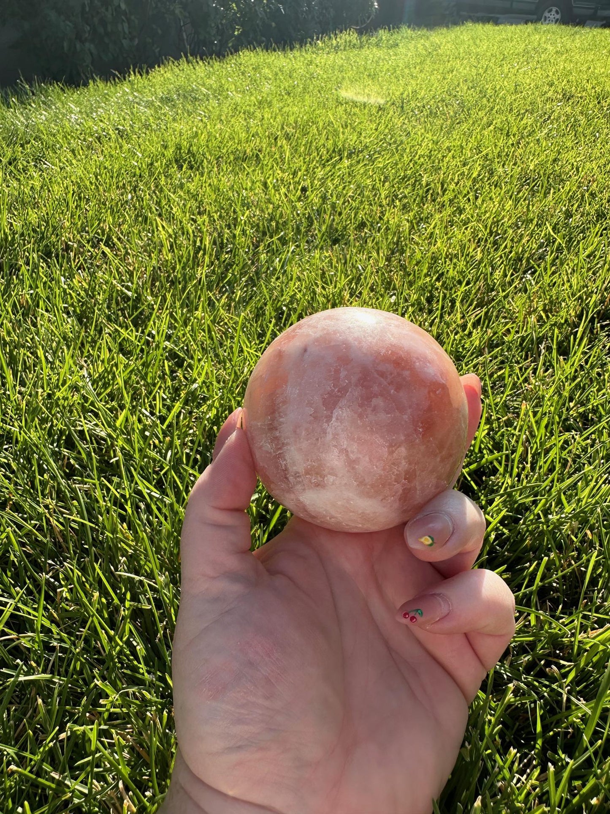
Q: Out of the rose calcite sphere at <354, 418> and the spot at <308, 536>, which one is the farther away?
A: the spot at <308, 536>
Q: Could you check which is nearer to the camera, the spot at <260, 402> or the spot at <63, 499>?
A: the spot at <260, 402>
Q: Estimate the real-world distance between the rose calcite sphere at <354, 418> and the spot at <63, 499>. Measure in centimeters.
A: approximately 14.5 cm
Q: How far apart are the spot at <386, 505> and the spot at <260, 402> in real space, point to point in centimeters?
A: approximately 5.0 cm
Q: What's the camera's distance to the spot at <386, 505> in centimeters?
A: approximately 26.4 cm
